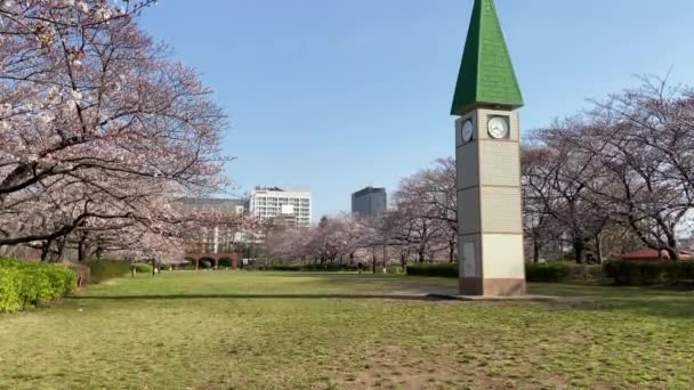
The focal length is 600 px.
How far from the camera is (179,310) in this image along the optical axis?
46.2ft

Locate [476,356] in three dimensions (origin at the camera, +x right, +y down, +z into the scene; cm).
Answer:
(157, 196, 729)

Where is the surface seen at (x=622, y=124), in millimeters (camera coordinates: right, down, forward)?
(11133, -2835, 24312)

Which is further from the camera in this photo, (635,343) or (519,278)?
(519,278)

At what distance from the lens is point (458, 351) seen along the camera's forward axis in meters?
7.66

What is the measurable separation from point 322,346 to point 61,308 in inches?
382

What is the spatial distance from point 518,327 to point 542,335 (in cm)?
107

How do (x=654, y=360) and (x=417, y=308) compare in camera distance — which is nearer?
(x=654, y=360)

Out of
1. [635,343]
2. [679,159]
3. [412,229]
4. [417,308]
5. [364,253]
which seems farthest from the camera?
[364,253]

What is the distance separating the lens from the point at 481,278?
17.7 m

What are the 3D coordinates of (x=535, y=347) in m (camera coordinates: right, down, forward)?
(2.47, 1.99, 7.88)

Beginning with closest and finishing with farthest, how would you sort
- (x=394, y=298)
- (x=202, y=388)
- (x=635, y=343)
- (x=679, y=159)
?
(x=202, y=388)
(x=635, y=343)
(x=394, y=298)
(x=679, y=159)

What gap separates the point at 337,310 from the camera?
13547 mm

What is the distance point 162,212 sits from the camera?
15227mm

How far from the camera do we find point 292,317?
12195 millimetres

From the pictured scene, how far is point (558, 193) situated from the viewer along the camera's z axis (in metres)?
31.6

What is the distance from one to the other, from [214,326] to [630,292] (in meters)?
14.7

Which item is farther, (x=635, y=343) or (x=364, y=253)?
(x=364, y=253)

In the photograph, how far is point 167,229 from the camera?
15.4 meters

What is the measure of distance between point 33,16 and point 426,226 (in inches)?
1795

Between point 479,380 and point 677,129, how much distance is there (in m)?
20.0

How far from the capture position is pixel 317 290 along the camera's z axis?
22.5 meters

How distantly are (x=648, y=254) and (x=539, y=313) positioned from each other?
30605 mm
